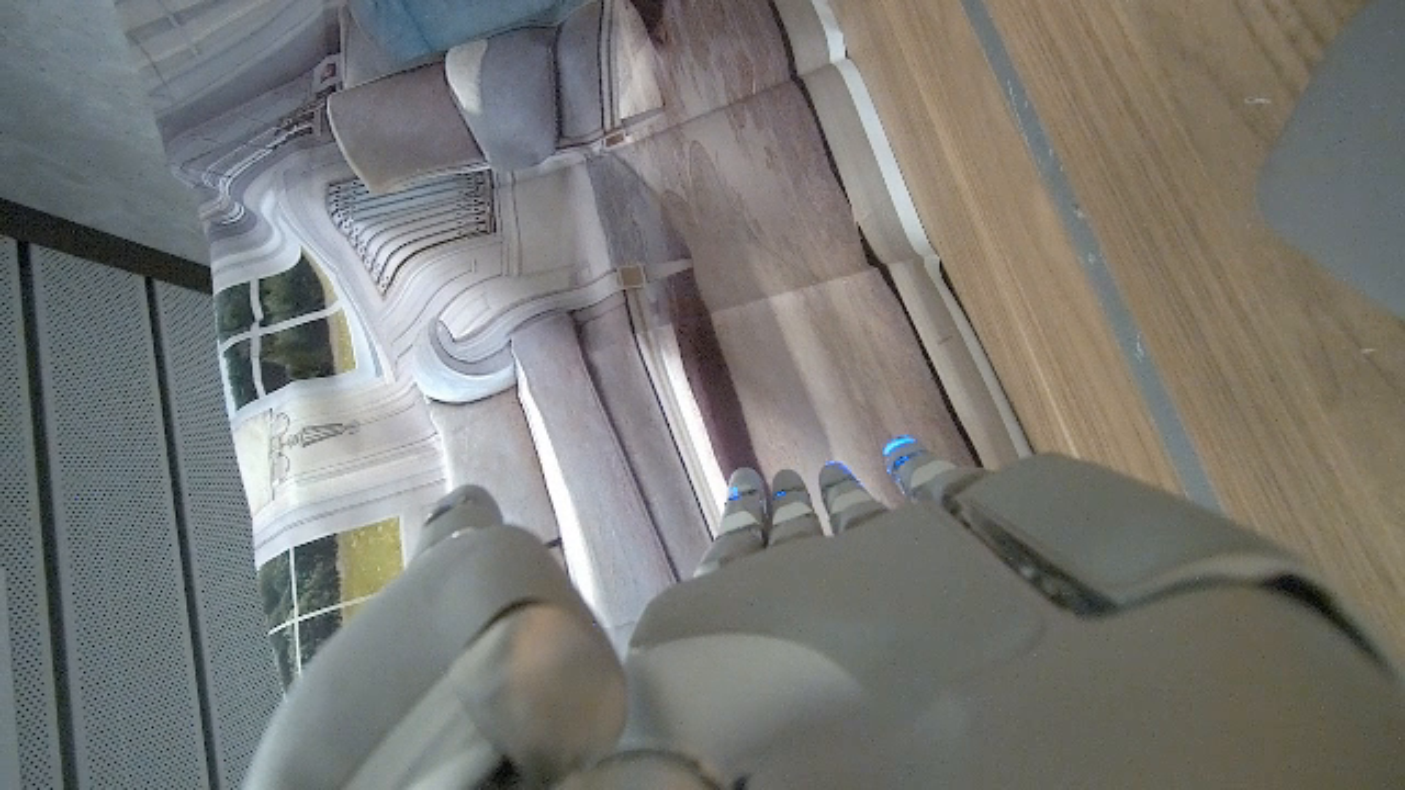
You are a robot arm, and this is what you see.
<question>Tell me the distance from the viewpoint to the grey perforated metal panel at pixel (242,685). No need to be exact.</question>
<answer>The picture puts the grey perforated metal panel at pixel (242,685) at a depth of 106 centimetres.</answer>
